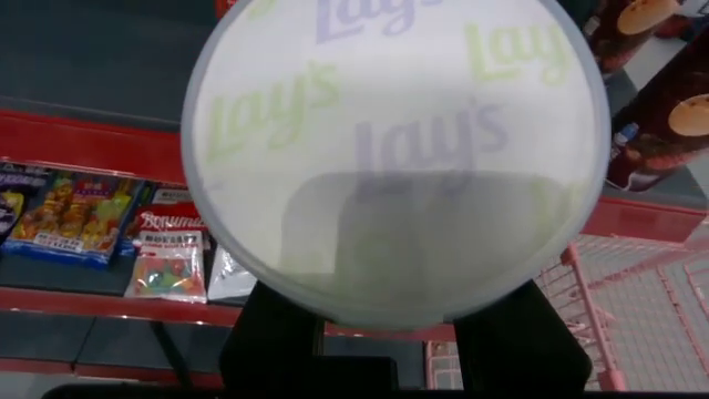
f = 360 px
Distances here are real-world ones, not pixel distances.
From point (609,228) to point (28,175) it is 91 cm.
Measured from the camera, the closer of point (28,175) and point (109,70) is point (109,70).
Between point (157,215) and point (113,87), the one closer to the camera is point (113,87).
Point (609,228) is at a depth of 33 cm.
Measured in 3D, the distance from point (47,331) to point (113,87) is 94 cm.
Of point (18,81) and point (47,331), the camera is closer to point (18,81).
